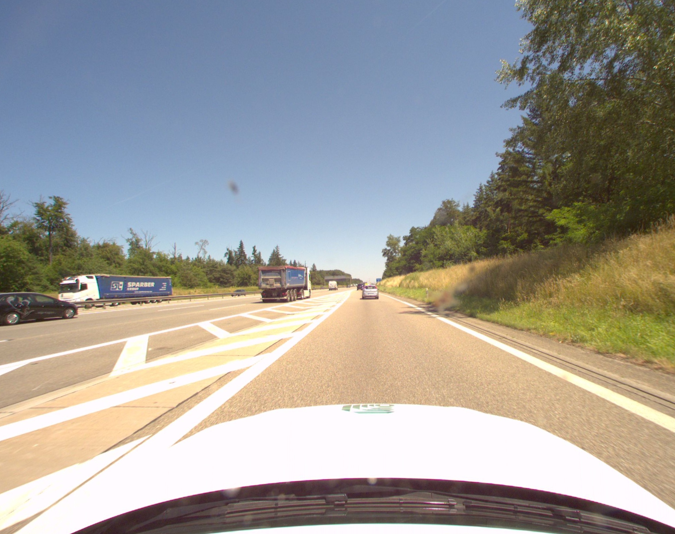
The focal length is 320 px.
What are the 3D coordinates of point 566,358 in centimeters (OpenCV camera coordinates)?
(446, 175, 582)

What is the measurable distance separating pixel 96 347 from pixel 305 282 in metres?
28.6

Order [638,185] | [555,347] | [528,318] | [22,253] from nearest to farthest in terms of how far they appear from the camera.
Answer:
1. [555,347]
2. [528,318]
3. [638,185]
4. [22,253]

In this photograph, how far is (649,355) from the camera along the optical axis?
5106 mm

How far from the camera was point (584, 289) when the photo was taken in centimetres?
1001

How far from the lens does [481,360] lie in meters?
5.92

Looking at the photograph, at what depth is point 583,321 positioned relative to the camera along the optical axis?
8140 mm

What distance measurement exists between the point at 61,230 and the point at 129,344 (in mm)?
95889

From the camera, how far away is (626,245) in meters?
10.8

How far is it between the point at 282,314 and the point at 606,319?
14156 mm

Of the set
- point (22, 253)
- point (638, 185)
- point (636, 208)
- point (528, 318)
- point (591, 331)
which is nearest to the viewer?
point (591, 331)

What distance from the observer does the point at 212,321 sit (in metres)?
15.4

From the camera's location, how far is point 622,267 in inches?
357

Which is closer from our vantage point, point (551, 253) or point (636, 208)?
point (551, 253)

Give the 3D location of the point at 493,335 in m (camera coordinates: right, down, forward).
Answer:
(4.42, 1.92, 8.70)

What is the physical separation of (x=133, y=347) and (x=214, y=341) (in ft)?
6.47

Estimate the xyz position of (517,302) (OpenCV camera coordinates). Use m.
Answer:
(7.75, 1.52, 13.15)

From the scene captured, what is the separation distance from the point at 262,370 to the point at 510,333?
274 inches

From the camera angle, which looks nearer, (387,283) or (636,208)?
(636,208)

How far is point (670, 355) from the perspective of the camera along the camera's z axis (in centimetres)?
478

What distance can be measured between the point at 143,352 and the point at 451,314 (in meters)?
12.2

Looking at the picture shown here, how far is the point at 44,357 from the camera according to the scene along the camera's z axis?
801 cm
